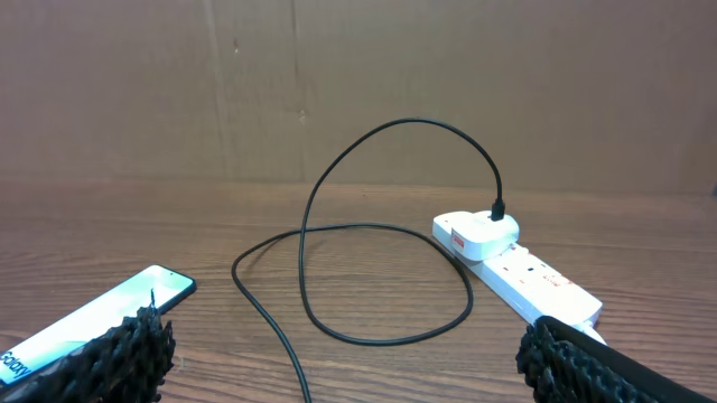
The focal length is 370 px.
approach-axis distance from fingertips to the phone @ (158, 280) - 249 mm
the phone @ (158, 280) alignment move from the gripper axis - 216 mm left, then 172 mm down
